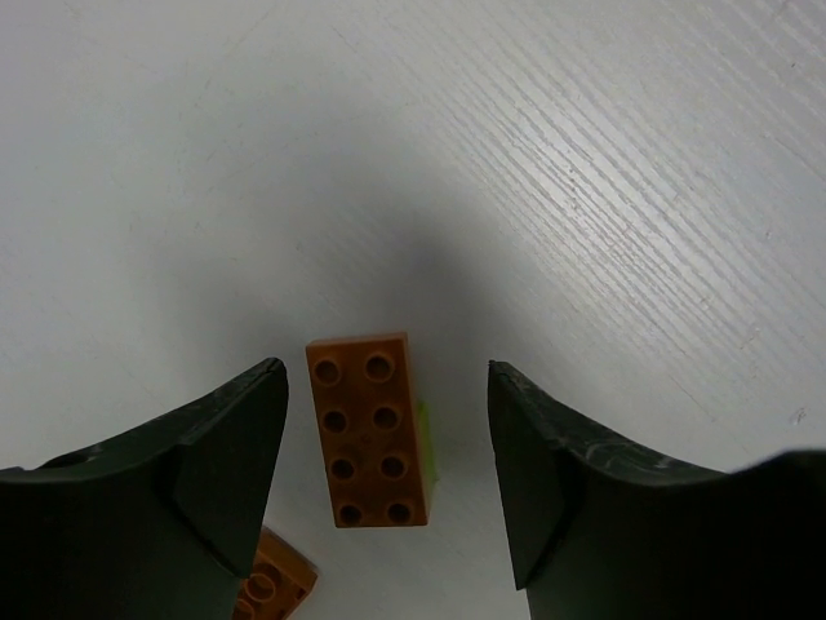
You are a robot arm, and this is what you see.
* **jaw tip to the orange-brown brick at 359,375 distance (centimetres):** 1.1
